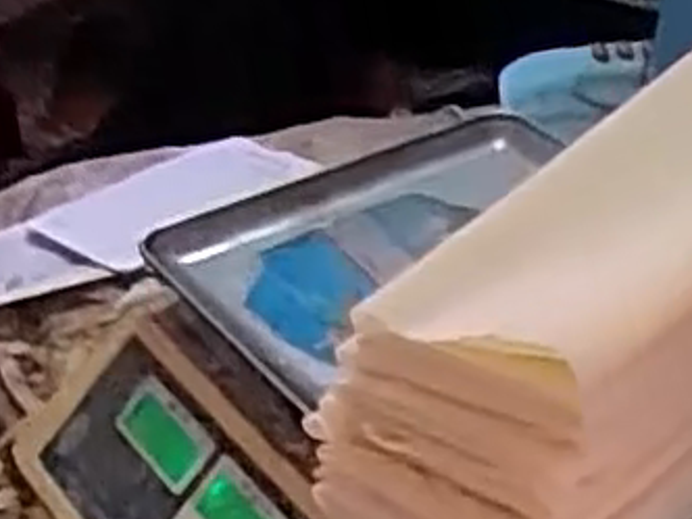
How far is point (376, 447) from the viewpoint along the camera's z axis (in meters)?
0.501

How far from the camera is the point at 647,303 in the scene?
469mm

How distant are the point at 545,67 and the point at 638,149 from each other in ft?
1.444

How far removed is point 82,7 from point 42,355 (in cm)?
91.3

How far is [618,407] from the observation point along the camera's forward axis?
45.7cm

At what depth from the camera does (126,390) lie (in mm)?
669

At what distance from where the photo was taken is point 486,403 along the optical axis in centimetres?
46.9

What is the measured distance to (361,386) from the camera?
508 millimetres

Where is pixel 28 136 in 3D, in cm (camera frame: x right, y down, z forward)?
(-36.6, -14.2, 166.9)

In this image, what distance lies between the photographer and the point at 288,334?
0.639 meters

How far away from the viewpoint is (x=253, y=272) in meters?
0.680

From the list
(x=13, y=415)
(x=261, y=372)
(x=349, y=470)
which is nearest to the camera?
(x=349, y=470)

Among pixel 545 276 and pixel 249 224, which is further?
pixel 249 224

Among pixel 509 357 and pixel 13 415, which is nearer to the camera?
pixel 509 357

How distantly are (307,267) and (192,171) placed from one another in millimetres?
352

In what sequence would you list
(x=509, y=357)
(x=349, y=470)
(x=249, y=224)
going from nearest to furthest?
(x=509, y=357) < (x=349, y=470) < (x=249, y=224)

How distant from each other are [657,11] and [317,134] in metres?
0.270

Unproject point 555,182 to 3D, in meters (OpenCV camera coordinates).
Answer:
(0.085, -0.031, 0.562)

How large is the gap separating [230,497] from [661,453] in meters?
0.200

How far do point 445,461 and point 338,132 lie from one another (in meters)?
0.578

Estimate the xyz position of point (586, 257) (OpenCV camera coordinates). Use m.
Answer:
(0.090, -0.001, 0.516)

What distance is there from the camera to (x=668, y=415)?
1.576 ft

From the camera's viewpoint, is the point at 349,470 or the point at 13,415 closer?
the point at 349,470
